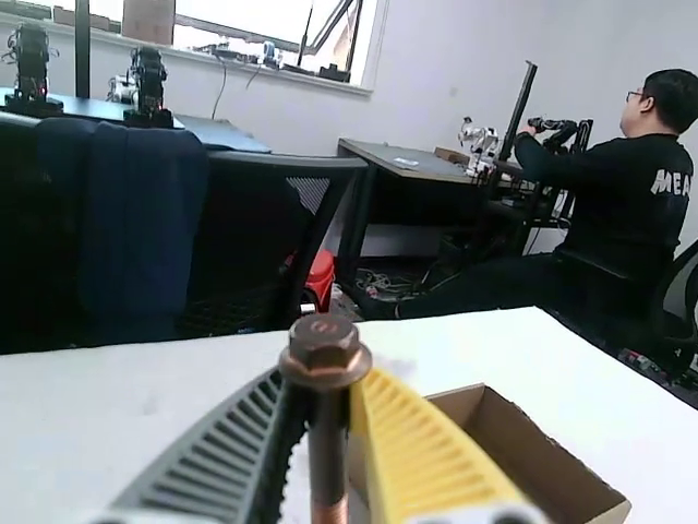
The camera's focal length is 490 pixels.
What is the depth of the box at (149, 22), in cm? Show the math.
True size ≈ 18.7 cm
Edges: (122, 22), (173, 22)
Apparent size = 173 - 122 = 51 px
Depth = focal length * true size / apparent size = 490 * 18.7 / 51 = 179.7 cm
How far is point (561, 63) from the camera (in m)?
2.684
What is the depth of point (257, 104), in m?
2.233
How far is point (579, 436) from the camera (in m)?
0.494
